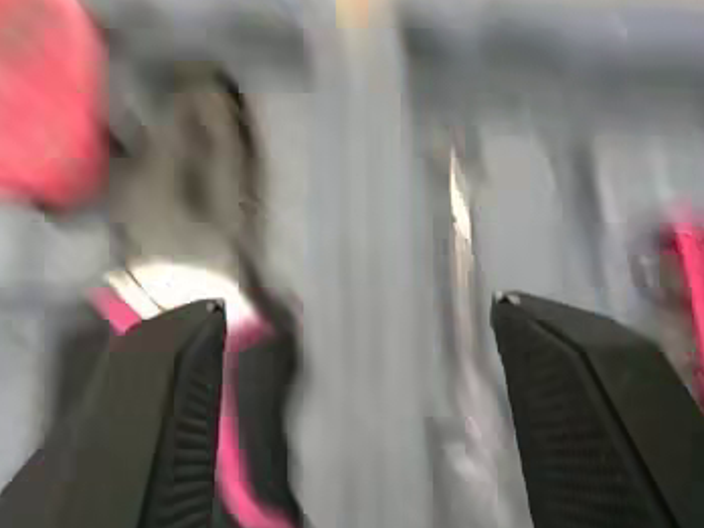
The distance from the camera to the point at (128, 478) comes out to 6.1 cm.
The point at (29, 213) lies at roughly 16.4 cm from the camera.
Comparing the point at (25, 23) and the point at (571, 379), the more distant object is the point at (25, 23).
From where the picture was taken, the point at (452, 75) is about 18.6 cm away.
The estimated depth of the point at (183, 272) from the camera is 16.2 cm.
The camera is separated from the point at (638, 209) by 17.7 cm.
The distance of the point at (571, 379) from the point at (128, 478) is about 4.2 cm.
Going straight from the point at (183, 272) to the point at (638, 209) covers 9.9 cm.
